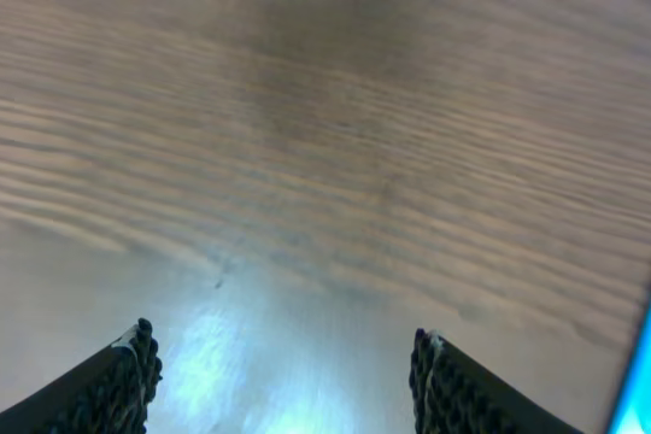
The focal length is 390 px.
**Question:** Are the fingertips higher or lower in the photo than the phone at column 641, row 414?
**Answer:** higher

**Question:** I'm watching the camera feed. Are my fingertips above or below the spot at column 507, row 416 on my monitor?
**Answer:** above

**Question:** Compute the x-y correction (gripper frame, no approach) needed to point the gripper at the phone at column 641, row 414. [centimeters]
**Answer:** 23.8 cm right, 16.1 cm down

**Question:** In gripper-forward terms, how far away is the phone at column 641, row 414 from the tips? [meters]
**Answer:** ~0.106 m

